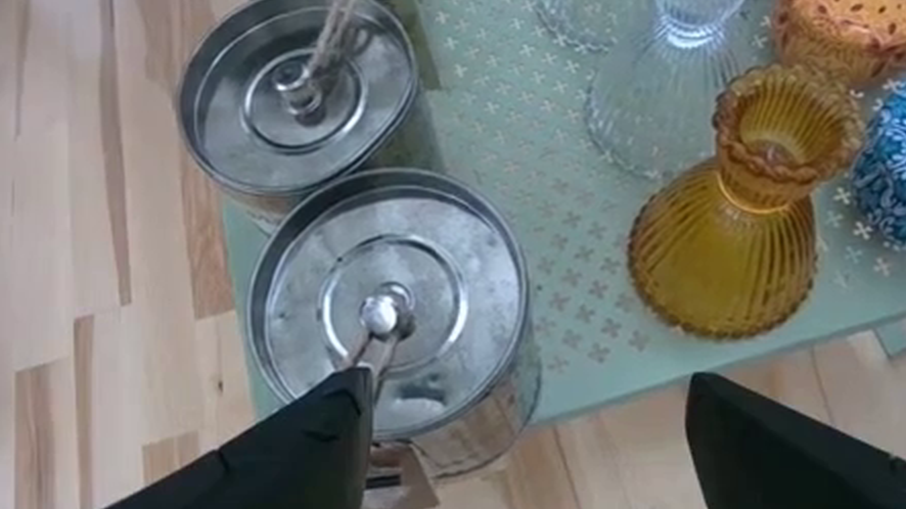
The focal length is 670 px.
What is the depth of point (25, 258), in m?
0.473
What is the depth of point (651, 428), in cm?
37.8
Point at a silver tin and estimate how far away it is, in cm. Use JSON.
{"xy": [275, 150], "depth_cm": 19.9}
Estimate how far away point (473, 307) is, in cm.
17.0
